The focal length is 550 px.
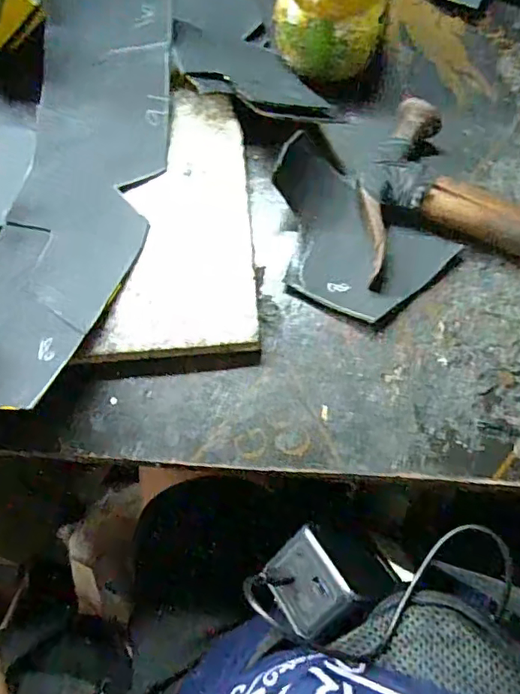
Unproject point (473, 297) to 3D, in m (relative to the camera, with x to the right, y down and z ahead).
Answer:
(0.129, -0.031, 0.342)

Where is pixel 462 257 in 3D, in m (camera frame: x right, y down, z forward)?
(0.125, -0.056, 0.350)

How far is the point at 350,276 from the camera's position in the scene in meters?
0.345

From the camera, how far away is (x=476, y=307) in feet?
1.116

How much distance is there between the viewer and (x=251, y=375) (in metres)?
0.338

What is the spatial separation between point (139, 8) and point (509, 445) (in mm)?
354

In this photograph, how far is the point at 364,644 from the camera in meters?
0.312

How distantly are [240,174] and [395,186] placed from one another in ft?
0.321

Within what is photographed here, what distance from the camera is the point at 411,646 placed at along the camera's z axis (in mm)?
310

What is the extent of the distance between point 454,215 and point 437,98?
0.105 m

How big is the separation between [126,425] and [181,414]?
35 mm

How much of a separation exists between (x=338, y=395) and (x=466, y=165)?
0.576 ft

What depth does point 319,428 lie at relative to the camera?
325 mm

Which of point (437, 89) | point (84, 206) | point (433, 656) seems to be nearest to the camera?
point (433, 656)

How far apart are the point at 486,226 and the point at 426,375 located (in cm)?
9.5

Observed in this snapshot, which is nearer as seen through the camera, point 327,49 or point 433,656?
point 433,656

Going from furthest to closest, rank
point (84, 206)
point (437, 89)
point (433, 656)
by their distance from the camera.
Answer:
point (437, 89) > point (84, 206) > point (433, 656)

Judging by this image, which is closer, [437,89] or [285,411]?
[285,411]

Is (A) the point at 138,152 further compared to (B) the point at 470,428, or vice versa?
(A) the point at 138,152

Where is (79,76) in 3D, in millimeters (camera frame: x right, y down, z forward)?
(-120, -179, 351)

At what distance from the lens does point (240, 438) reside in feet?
1.069

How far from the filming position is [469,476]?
0.314 meters

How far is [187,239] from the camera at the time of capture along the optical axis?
0.343 metres
